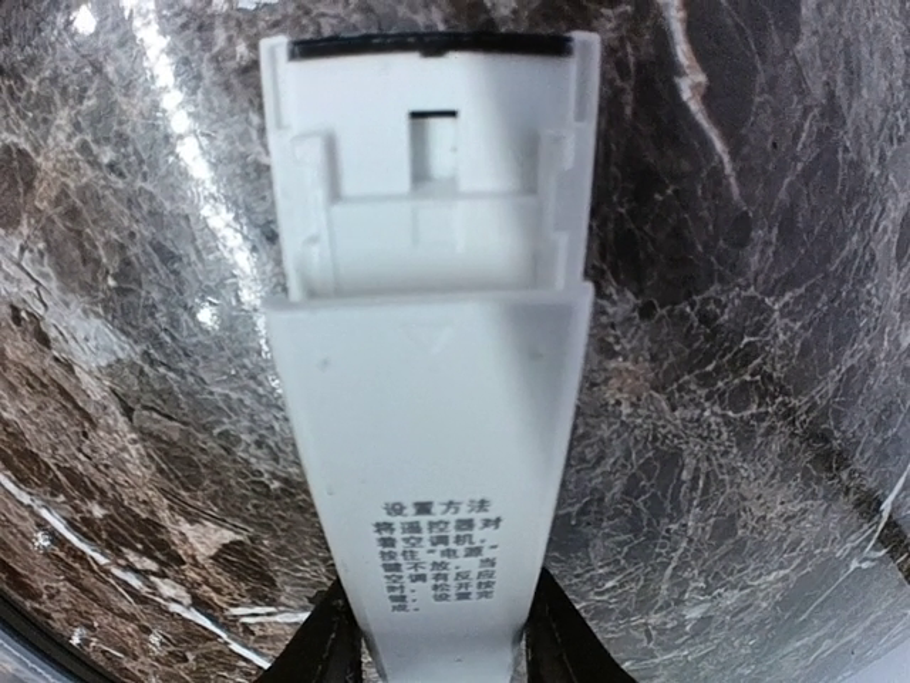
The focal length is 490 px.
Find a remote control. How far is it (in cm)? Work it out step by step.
Pixel: (425, 427)
Endpoints: (274, 359), (583, 356)
Apparent size = √((583 - 274)² + (359 - 356)²) = 309 px
Physical size ≈ 2.7 cm
Depth = focal length · physical size / apparent size = 490 · 2.7 / 309 = 4.3 cm
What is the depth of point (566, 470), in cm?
9.0
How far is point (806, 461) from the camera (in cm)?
9.8
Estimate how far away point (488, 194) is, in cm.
4.0
